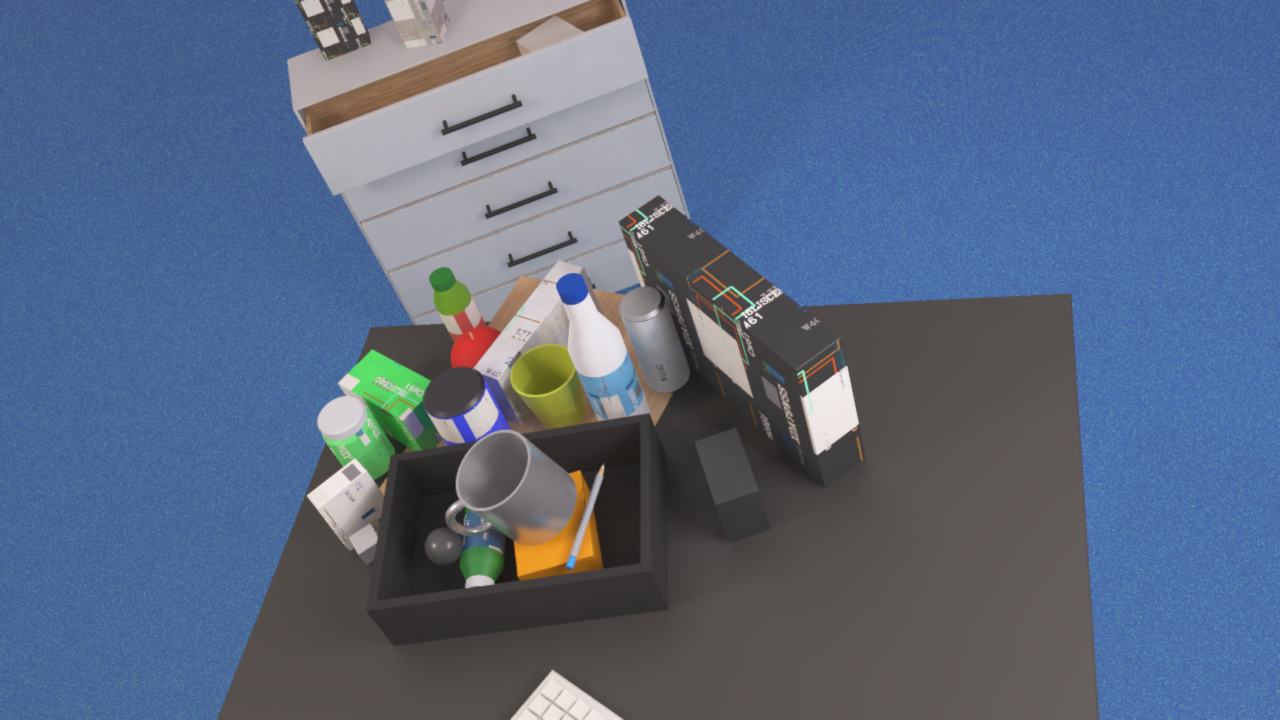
Q1. If I'm looking through this camera, how far away is the ball at (443, 546)? Give it in metres. Number only.
A1. 1.35

Q2. closer one? the block at (732, 485) / point (627, 284)
A2. block at (732, 485)

Q3. depth of the can at (462, 406)
Give it in metres. Number only.
A3. 1.41

